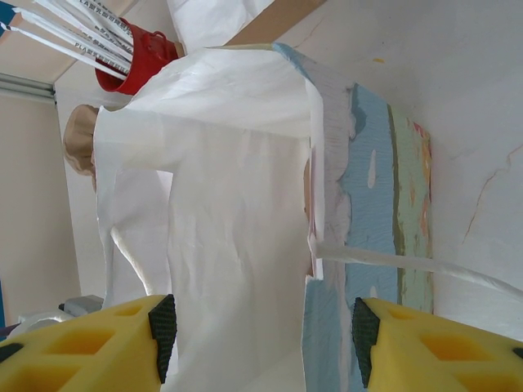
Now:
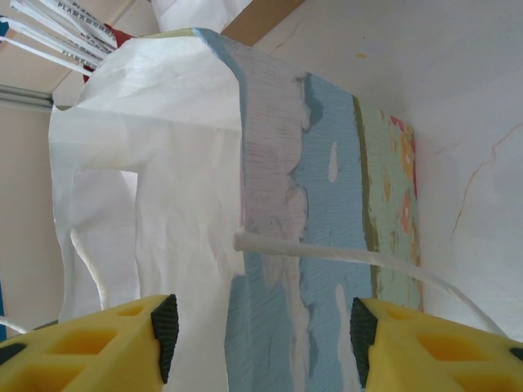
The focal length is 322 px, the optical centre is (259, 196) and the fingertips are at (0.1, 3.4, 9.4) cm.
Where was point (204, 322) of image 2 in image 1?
[229, 319]
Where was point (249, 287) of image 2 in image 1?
[317, 291]
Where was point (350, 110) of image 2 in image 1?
[385, 119]
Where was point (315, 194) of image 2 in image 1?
[357, 200]
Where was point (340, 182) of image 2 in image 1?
[376, 188]
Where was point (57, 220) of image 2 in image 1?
[100, 218]
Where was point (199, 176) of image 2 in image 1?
[227, 177]
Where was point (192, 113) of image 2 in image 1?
[227, 116]
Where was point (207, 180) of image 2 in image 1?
[234, 181]
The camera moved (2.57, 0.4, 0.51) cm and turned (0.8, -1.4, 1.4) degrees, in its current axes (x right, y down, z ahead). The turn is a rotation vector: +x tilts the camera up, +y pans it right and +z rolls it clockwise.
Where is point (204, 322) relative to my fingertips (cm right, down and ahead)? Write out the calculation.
Match in image 1: (229, 319)
Lens distortion: small
Without the rotation = (229, 319) rotated by (-0.8, 1.4, -1.4) degrees = (240, 325)
Shift in x = 240 − 204 = 36 px
Pixels from centre = 240 − 259 = -19 px
Depth = (focal length × move right − pixels from centre × move ahead) ÷ shift = (322 × 2.57 − (-19) × 0.51) ÷ 36 = (827.54 − (-9.69)) ÷ 36 = 837.23 ÷ 36 = 23.3 cm
Right of the camera = (x − centre x) × depth ÷ focal length = (204 − 259) × 23.3 ÷ 322 = -4.0 cm
Down from the camera = (y − centre y) × depth ÷ focal length = (322 − 196) × 23.3 ÷ 322 = 9.1 cm
Offset = (right, down, depth) − fingertips = (-4.0, 9.1, 23.3) − (0.1, 3.4, 9.4) = (-4.1, 5.7, 13.9) cm
Is that point where the fingertips would close? no
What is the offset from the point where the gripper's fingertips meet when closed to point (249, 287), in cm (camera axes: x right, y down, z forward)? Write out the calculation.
Match in image 1: (317, 291)
Lens distortion: small
Without the rotation = (317, 291) rotated by (-0.8, 1.4, -1.4) degrees = (328, 295)
Shift in x = 328 − 249 = 79 px
Pixels from centre = 328 − 259 = 69 px
Depth = (focal length × move right − pixels from centre × move ahead) ÷ shift = (322 × 2.57 − 69 × 0.51) ÷ 79 = (827.54 − 35.19) ÷ 79 = 792.35 ÷ 79 = 10.0 cm
Right of the camera = (x − centre x) × depth ÷ focal length = (249 − 259) × 10.0 ÷ 322 = -0.3 cm
Down from the camera = (y − centre y) × depth ÷ focal length = (287 − 196) × 10.0 ÷ 322 = 2.8 cm
Offset = (right, down, depth) − fingertips = (-0.3, 2.8, 10.0) − (0.1, 3.4, 9.4) = (-0.4, -0.6, 0.6) cm
Is that point where the fingertips would close? maybe
